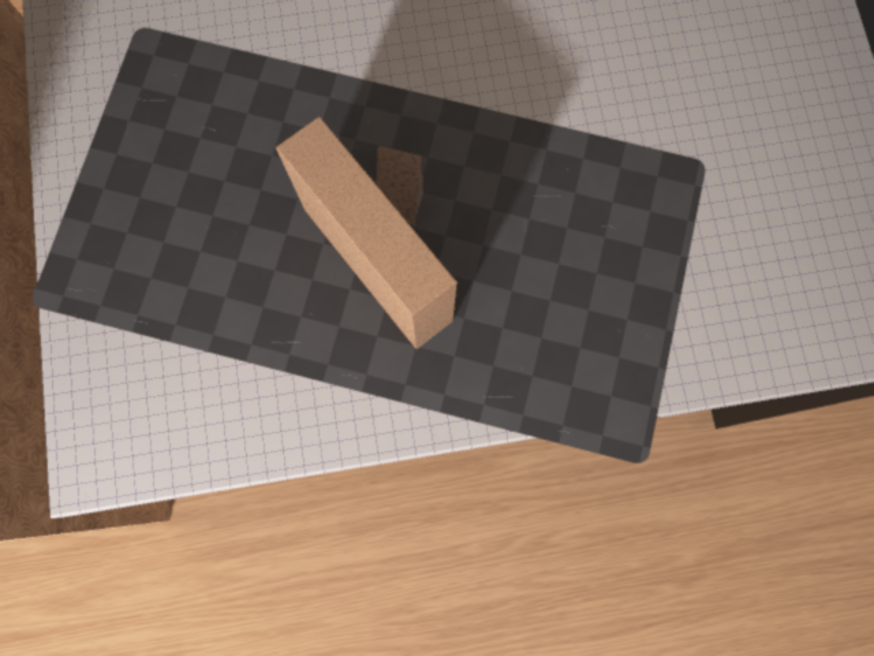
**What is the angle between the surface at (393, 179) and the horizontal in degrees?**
67

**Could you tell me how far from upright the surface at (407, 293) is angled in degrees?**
89

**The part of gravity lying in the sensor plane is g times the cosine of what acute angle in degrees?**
78

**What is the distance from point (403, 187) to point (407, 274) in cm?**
16

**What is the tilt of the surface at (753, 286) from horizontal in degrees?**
0

